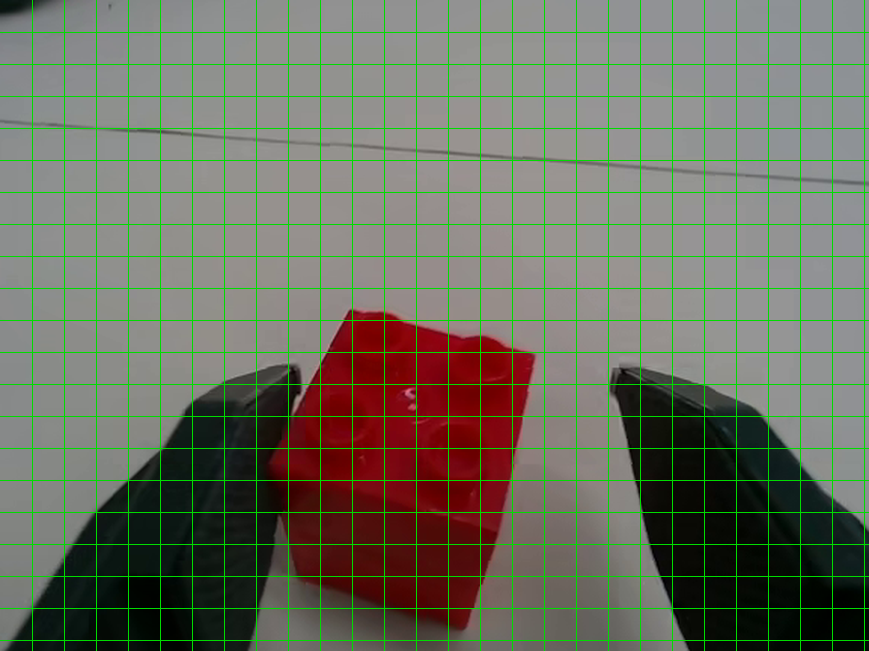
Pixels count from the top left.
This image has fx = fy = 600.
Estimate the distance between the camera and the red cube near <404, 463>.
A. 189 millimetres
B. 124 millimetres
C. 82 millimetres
C
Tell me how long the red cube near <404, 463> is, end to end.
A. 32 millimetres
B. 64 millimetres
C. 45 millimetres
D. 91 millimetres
C
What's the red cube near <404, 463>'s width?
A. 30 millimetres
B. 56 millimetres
A
